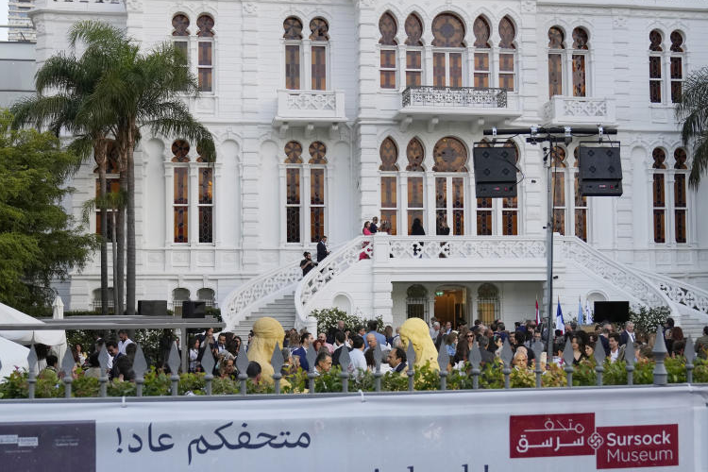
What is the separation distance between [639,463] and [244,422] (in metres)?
2.33

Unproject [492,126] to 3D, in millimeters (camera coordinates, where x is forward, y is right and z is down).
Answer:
(33346, 4801, -3816)

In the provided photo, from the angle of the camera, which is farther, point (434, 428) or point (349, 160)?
point (349, 160)

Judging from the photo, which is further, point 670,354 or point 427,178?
point 427,178

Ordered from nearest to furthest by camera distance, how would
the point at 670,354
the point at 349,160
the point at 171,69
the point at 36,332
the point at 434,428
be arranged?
the point at 434,428 → the point at 670,354 → the point at 36,332 → the point at 171,69 → the point at 349,160

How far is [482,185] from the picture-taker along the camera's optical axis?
17757 millimetres

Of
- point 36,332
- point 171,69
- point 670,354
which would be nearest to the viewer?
point 670,354

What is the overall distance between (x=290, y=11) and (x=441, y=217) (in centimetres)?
892

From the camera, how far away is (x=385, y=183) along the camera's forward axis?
33267 millimetres

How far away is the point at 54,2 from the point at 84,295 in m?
10.4

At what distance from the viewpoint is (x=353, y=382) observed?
6135 millimetres

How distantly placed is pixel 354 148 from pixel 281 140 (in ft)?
8.33

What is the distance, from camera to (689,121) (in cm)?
3308

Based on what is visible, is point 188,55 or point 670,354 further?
point 188,55

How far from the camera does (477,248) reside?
29.4 meters

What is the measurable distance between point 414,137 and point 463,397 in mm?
28274

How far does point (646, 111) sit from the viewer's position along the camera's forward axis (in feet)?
115

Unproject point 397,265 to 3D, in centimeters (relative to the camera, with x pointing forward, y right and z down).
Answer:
(2840, 130, 89)

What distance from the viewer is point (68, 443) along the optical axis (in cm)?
509

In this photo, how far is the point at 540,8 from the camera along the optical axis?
34834mm

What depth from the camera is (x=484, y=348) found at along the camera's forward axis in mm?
13924

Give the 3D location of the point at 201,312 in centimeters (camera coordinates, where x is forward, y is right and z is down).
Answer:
(1976, -317, 160)

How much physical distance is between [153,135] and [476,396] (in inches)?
1097
